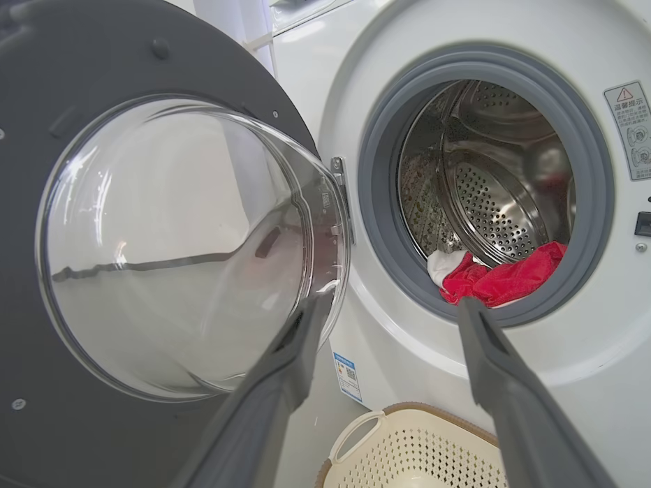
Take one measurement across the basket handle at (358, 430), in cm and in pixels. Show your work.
Real size ≈ 10.5 cm
Edges: (330, 459), (379, 410)
Size in pixels = √((379 − 330)² + (459 − 410)²) = 69 px
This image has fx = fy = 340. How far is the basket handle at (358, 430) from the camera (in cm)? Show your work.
Depth = focal length × real size / size in pixels = 340 × 10.5 / 69 = 51.7 cm
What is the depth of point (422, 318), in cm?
54.7
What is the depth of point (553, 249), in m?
0.449
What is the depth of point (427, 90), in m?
0.406
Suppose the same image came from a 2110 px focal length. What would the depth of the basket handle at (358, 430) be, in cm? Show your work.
Depth = focal length × real size / size in pixels = 2110 × 10.5 / 69 = 321.1 cm
